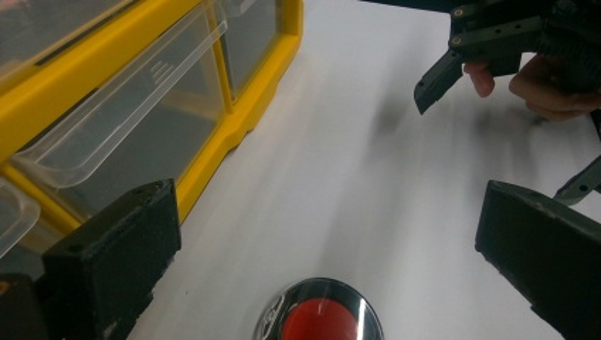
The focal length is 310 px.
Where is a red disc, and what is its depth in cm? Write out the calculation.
Location: (319, 320)
Edges: (287, 318), (353, 318)
Size in the image = 353 − 287 = 66 px
Real size ≈ 3.4 cm
Depth = focal length × real size ÷ size in the image = 310 × 3.4 ÷ 66 = 16.0 cm
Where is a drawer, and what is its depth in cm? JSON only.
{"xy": [75, 165], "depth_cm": 10.1}
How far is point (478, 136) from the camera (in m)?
0.25
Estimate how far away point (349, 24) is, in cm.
35.6
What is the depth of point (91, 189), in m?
0.12
